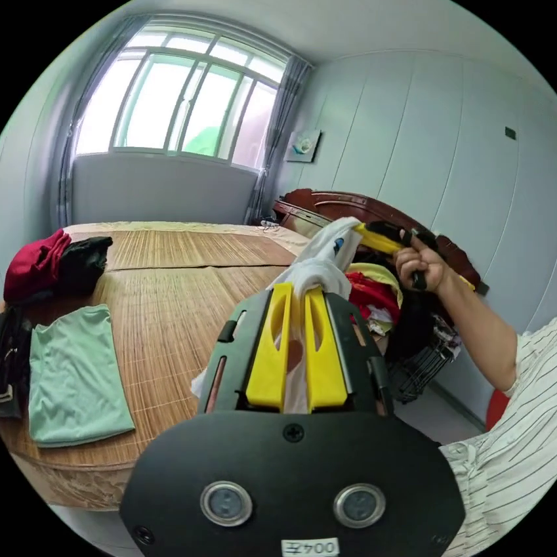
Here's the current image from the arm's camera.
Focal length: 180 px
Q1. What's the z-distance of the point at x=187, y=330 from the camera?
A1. about 59.8 centimeters

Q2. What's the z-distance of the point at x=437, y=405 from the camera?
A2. about 107.5 centimeters

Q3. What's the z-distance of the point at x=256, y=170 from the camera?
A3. about 282.4 centimeters

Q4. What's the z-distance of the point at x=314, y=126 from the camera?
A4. about 222.9 centimeters

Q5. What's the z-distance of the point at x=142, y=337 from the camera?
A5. about 50.3 centimeters

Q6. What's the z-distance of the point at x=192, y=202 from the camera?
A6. about 243.4 centimeters

